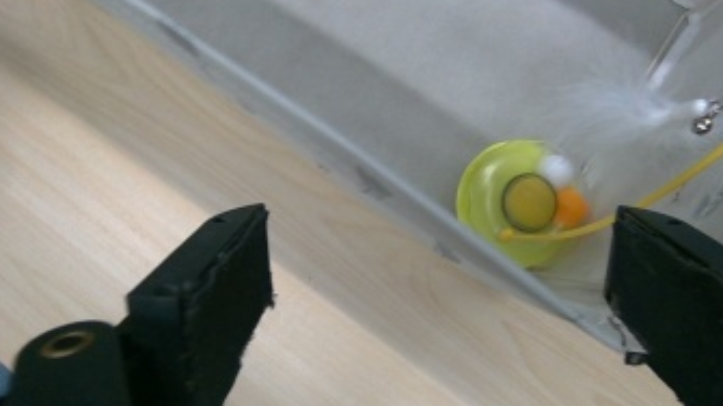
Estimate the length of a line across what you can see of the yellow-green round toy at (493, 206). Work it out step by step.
Actual size ≈ 6.6 cm
Opposite edges: (458, 209), (555, 201)
Size in the image = √((555 - 458)² + (209 - 201)²) = 97 px
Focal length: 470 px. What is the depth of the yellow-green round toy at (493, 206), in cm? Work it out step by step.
Distance from the camera = focal length × actual size / size in the image = 470 × 6.6 / 97 = 32.0 cm
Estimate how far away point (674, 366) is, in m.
0.078
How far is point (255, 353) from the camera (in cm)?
36.0
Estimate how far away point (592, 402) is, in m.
0.346
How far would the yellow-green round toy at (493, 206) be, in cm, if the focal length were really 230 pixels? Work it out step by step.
Distance from the camera = focal length × actual size / size in the image = 230 × 6.6 / 97 = 15.6 cm
